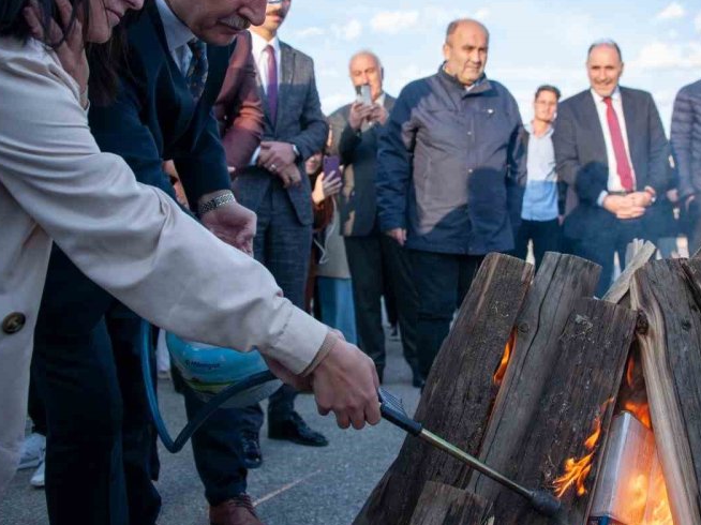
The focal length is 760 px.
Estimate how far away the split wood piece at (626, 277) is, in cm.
252.3
